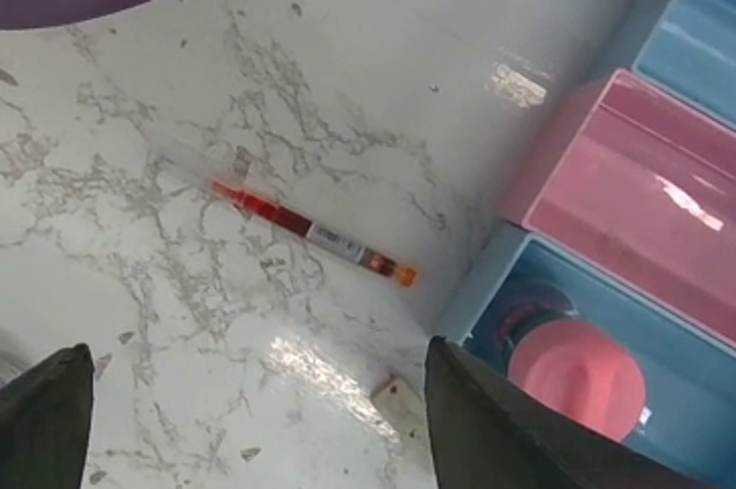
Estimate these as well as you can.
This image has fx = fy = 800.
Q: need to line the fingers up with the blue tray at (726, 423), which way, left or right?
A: Right.
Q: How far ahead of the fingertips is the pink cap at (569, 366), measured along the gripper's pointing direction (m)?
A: 0.064m or so.
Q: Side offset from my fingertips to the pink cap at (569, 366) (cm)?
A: For the pink cap at (569, 366): 10.6cm right.
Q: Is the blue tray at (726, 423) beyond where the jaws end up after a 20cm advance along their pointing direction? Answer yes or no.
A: no
